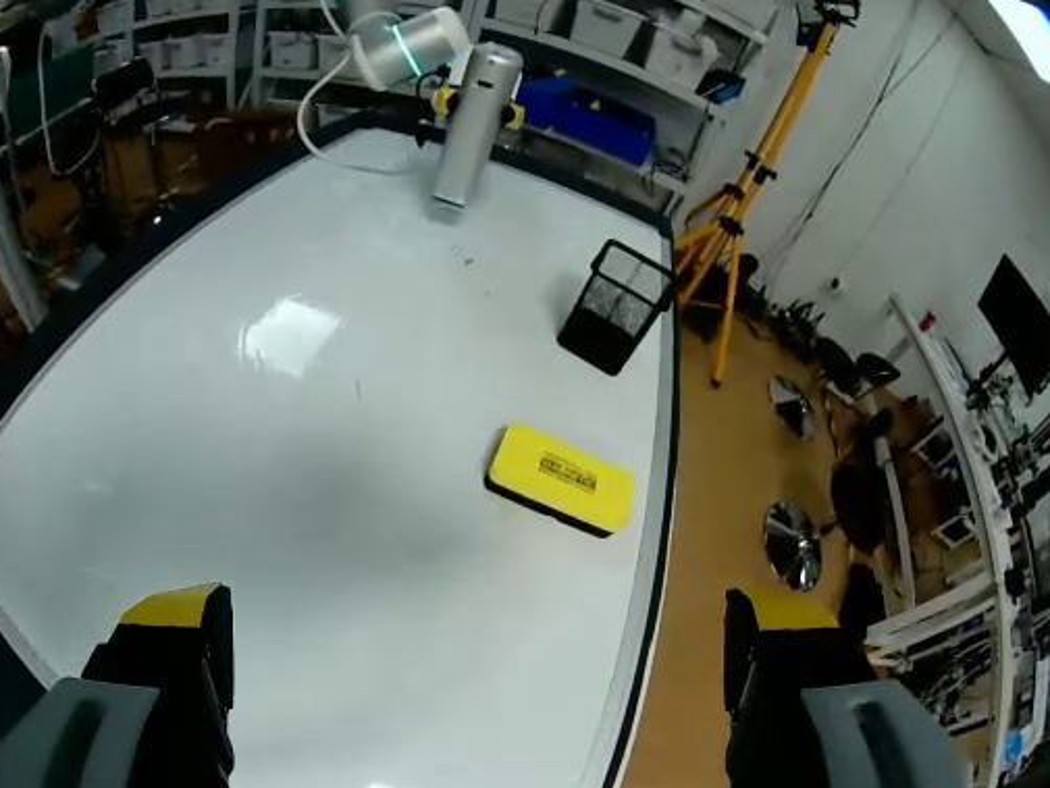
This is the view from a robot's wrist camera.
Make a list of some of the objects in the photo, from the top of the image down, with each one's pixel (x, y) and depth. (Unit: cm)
1. white storage bin: [329, 48], 147.2 cm
2. black mesh pen holder: [624, 294], 35.9 cm
3. yellow whiteboard eraser: [531, 468], 31.4 cm

